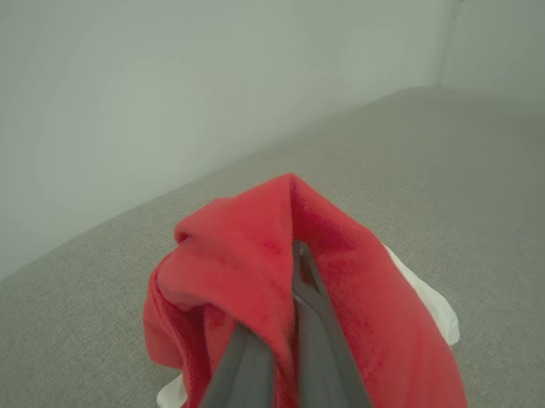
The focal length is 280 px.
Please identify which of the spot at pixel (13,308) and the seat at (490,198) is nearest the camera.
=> spot at pixel (13,308)
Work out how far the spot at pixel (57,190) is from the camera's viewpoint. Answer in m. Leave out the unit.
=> 0.336
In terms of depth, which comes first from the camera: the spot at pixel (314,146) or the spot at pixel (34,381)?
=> spot at pixel (34,381)
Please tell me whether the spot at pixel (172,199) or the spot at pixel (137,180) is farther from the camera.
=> spot at pixel (137,180)
